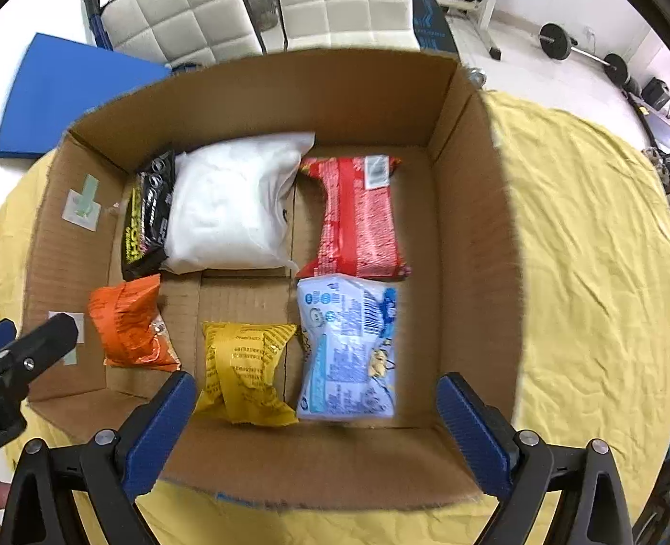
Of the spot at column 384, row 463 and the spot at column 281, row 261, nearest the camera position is the spot at column 384, row 463.
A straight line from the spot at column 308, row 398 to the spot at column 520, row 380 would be 0.125 meters long.
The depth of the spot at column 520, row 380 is 0.110 meters.
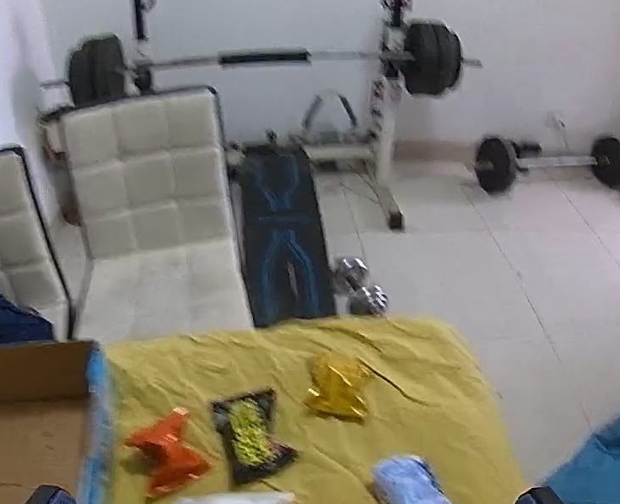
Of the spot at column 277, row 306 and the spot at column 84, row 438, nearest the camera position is the spot at column 84, row 438.
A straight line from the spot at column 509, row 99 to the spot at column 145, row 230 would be 1.990 meters long.
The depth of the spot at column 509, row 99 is 2.475 meters.
